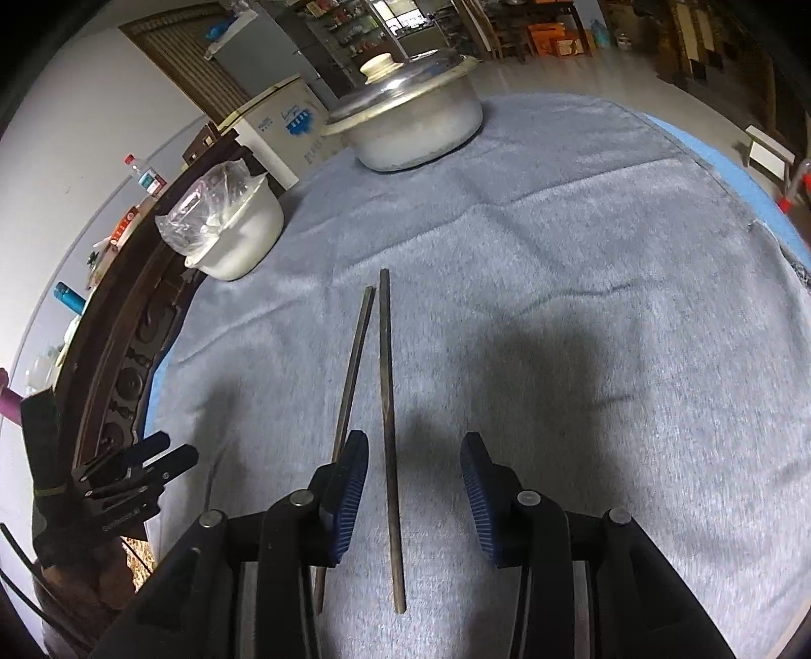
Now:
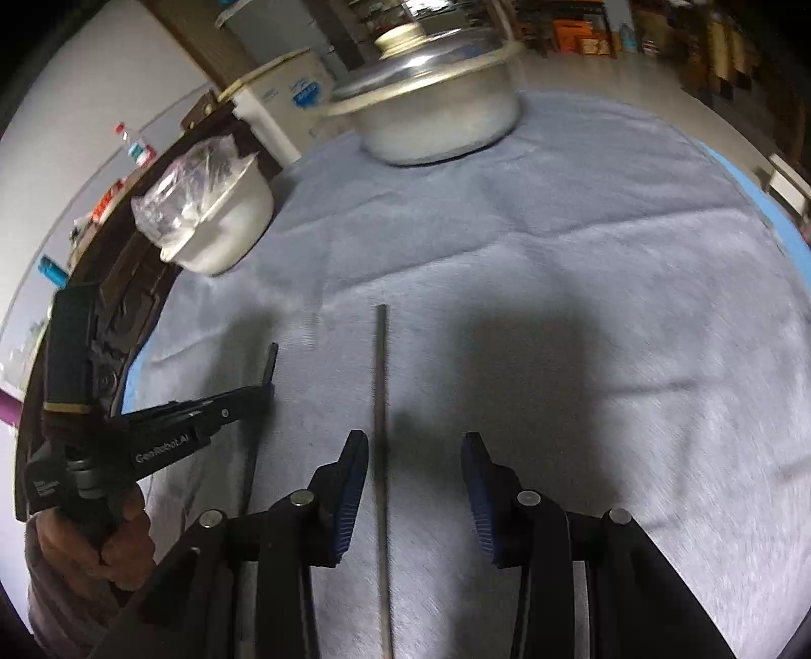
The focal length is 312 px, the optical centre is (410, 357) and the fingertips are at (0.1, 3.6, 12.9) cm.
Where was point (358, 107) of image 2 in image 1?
[350, 126]
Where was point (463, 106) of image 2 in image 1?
[433, 117]
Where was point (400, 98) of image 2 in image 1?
[383, 115]
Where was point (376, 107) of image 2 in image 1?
[364, 125]
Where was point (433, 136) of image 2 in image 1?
[411, 144]
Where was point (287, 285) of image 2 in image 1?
[303, 271]
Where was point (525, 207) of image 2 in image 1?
[490, 187]
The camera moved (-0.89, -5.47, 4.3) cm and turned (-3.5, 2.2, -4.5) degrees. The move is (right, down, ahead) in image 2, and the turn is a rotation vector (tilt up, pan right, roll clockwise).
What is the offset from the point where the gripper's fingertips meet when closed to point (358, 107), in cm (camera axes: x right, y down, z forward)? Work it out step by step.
Match in image 1: (350, 126)
Lens distortion: too large to triangulate
Depth ≈ 19.2 cm
Right of the camera ≈ -4.3 cm
Down from the camera ≈ -20.5 cm
Offset = (right, down, depth) - fingertips = (-4.3, -20.5, 19.2) - (0.1, 3.6, 12.9) = (-4.4, -24.1, 6.3) cm
Between the fingers? no
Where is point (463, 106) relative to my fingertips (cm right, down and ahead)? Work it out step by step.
Match in image 1: (433, 117)
Lens distortion: significant, but it mostly cancels in the depth
Without the rotation = (433, 117) rotated by (3.5, -2.2, 4.5) degrees = (442, 88)
Disparity in x = 442 - 463 = -21 px
Pixels from centre = 442 - 410 = 32 px
Depth = (focal length × move right - pixels from centre × move ahead) / disparity = (312 × (-0.89) - 32 × 4.3) / (-21) = (-277.68 - 137.6) / (-21) = -415.28 / (-21) = 19.8 cm
Right of the camera ≈ 4.5 cm
Down from the camera ≈ -21.3 cm
Offset = (right, down, depth) - fingertips = (4.5, -21.3, 19.8) - (0.1, 3.6, 12.9) = (4.4, -24.9, 6.9) cm
Between the fingers? no
